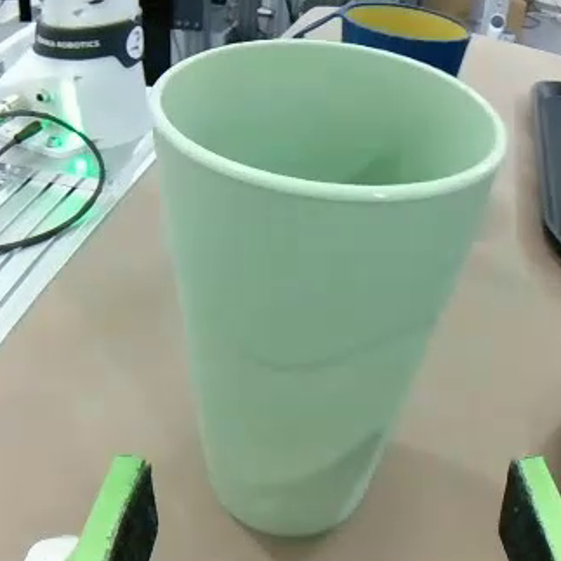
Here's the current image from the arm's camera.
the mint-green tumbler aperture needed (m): 0.070
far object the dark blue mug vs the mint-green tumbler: dark blue mug
